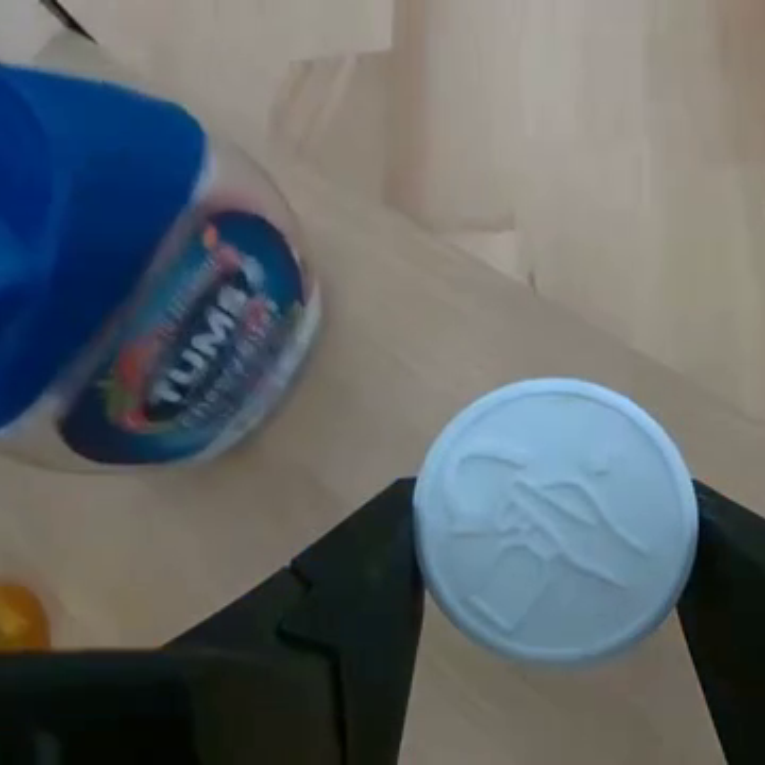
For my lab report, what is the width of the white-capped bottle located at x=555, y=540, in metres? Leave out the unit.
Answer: 0.037
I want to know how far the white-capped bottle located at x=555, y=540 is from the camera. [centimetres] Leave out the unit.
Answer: 8.8
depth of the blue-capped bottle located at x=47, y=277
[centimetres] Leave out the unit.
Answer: 10.6
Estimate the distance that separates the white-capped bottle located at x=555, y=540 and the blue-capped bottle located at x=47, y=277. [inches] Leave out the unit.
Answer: 3.4
